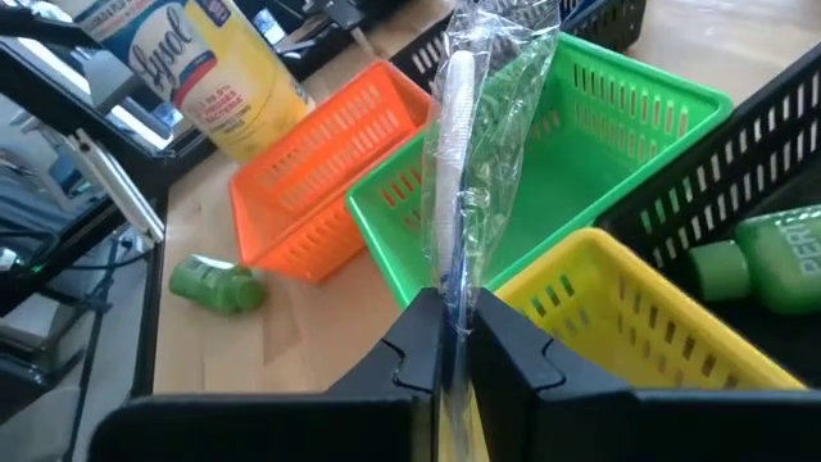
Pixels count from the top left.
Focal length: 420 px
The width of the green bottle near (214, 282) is 1.4 inches.
